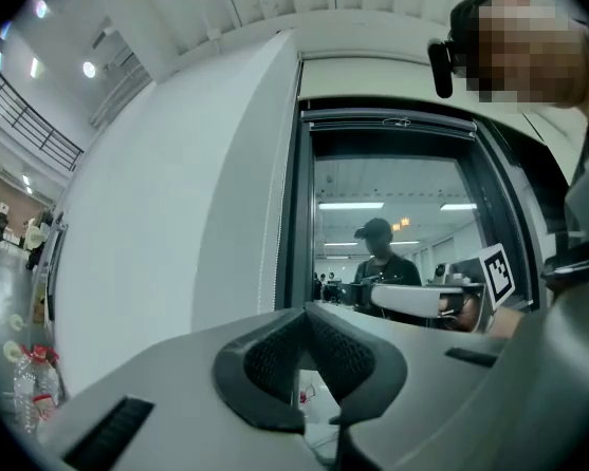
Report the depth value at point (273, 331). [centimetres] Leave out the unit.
7.4
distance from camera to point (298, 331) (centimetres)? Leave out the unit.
9.6
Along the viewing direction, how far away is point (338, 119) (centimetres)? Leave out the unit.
50.6
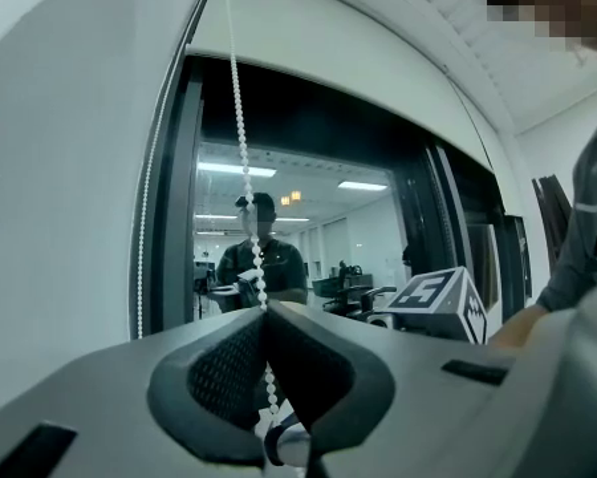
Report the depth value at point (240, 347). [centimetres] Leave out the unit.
8.1
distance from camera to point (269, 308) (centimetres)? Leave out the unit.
10.2
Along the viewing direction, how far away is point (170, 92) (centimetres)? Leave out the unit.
22.8
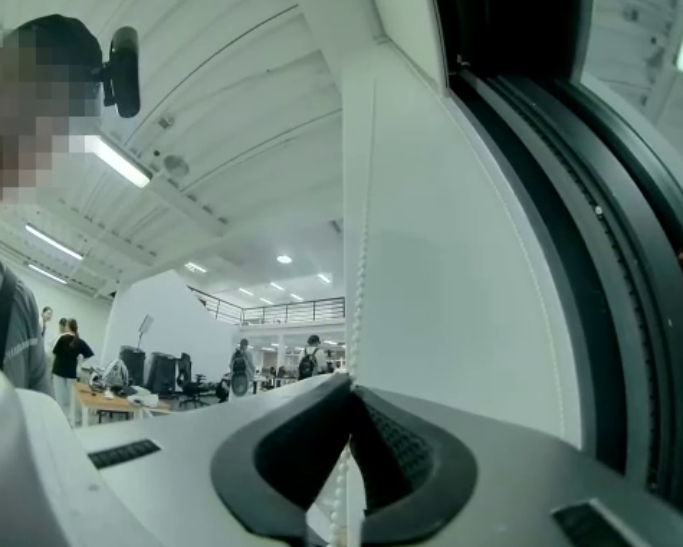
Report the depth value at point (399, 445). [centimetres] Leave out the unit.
6.5
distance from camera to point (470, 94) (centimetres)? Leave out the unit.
27.8
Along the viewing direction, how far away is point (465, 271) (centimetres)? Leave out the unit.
21.3
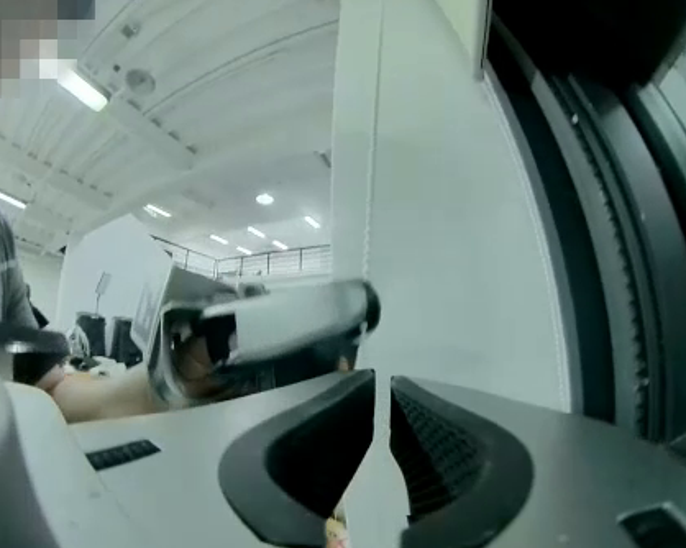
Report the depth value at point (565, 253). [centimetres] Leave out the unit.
17.7
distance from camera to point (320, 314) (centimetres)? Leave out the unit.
12.0
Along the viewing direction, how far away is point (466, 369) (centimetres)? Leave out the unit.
21.9
